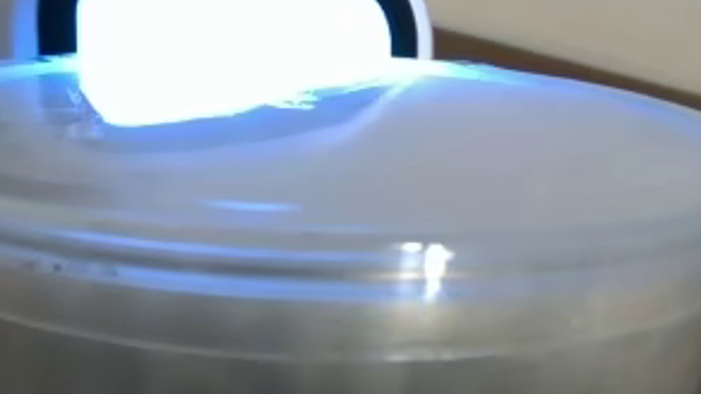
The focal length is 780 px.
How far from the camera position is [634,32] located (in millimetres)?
315

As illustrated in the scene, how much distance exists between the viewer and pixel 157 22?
0.12m

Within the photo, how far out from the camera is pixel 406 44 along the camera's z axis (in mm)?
155

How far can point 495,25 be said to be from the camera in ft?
0.98

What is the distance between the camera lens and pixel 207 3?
13.0 centimetres

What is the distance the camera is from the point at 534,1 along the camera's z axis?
0.932 feet

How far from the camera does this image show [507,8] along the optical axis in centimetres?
28.7
